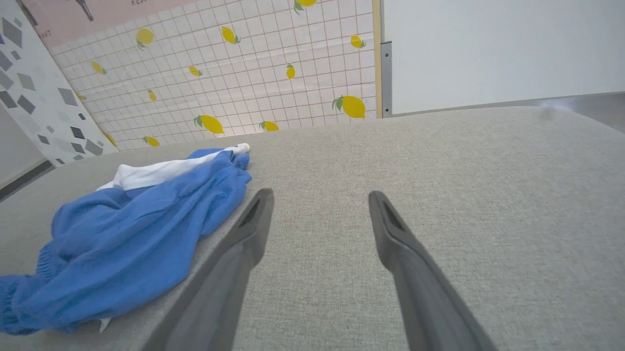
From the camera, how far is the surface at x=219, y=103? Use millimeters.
943
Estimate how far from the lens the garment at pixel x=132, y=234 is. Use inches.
7.1
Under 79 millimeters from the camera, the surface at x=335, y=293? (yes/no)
no
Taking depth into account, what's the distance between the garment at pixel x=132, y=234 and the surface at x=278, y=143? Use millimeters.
233
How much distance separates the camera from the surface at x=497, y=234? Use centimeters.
18.2
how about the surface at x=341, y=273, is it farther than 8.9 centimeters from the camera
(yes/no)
yes
